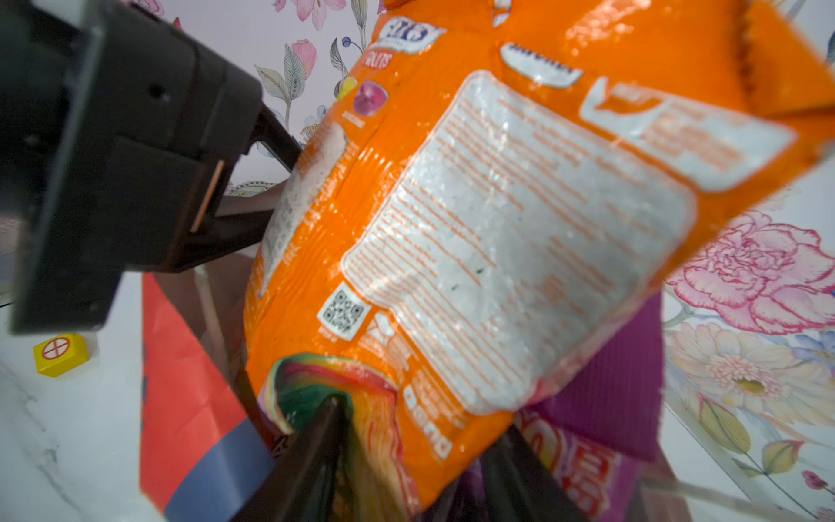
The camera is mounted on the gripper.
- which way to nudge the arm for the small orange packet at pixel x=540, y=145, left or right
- Right.
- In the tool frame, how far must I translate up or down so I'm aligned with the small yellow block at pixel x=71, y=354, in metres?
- Down 0.131 metres.
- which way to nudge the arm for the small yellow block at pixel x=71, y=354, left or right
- Left.
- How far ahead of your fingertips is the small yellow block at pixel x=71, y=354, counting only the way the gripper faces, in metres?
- 0.154 metres.
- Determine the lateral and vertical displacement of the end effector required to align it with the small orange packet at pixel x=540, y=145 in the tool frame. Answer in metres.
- Right 0.029 metres; up 0.078 metres.
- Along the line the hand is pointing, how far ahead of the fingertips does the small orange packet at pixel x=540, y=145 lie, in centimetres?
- 0.6 centimetres.
